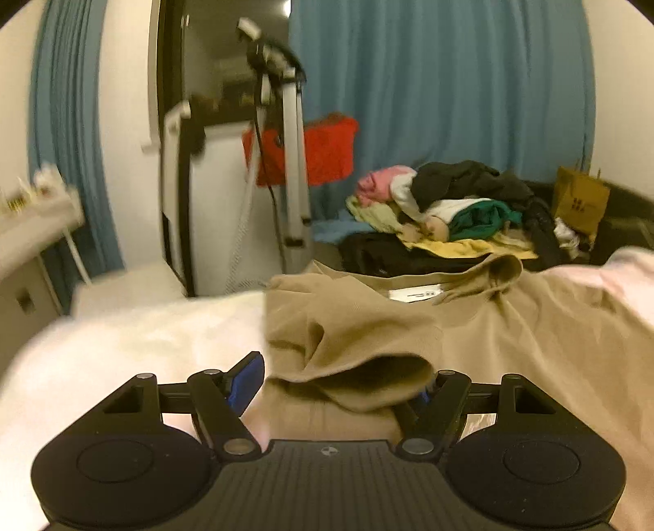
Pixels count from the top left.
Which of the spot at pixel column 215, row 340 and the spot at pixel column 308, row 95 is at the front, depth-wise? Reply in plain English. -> Closer: the spot at pixel column 215, row 340
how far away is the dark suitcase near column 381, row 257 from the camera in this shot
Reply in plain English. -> 0.826 m from the camera.
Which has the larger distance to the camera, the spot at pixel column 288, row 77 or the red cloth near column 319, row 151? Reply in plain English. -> It's the red cloth near column 319, row 151.
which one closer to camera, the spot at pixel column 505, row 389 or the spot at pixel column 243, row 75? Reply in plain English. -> That's the spot at pixel column 505, row 389.
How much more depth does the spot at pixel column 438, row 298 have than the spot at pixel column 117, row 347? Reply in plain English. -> About 0.065 m.
